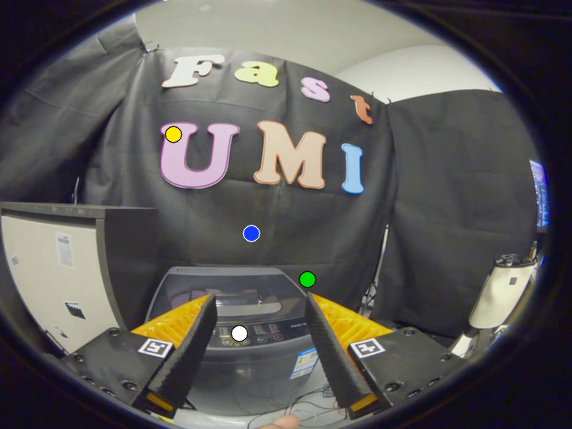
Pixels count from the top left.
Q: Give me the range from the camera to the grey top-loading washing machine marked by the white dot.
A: about 29.8 centimetres
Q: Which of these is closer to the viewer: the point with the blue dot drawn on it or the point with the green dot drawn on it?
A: the point with the blue dot drawn on it
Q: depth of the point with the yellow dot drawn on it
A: about 51.0 centimetres
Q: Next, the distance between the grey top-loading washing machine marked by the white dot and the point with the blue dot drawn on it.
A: about 37.9 centimetres
